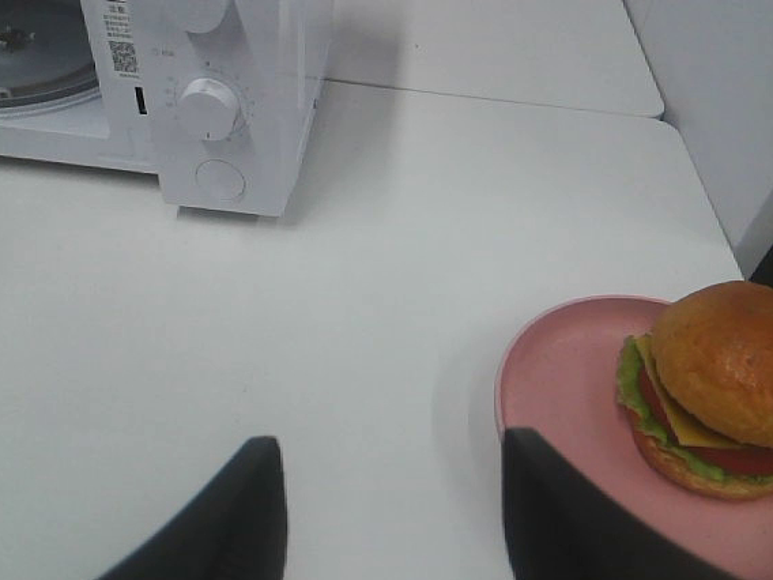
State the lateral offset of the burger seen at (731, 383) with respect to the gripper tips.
To line the gripper up with the burger seen at (731, 383), it needs to move 185 millimetres to the right.
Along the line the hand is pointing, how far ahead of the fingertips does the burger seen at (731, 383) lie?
Moving straight along its axis, the tool tip reaches the level of the burger seen at (731, 383) after 214 millimetres.
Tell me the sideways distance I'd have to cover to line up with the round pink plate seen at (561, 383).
Taken left-right from the claw, the round pink plate seen at (561, 383) is located 121 millimetres to the right.
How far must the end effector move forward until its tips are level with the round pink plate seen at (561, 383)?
The approach depth from the fingertips to the round pink plate seen at (561, 383) is about 292 millimetres.
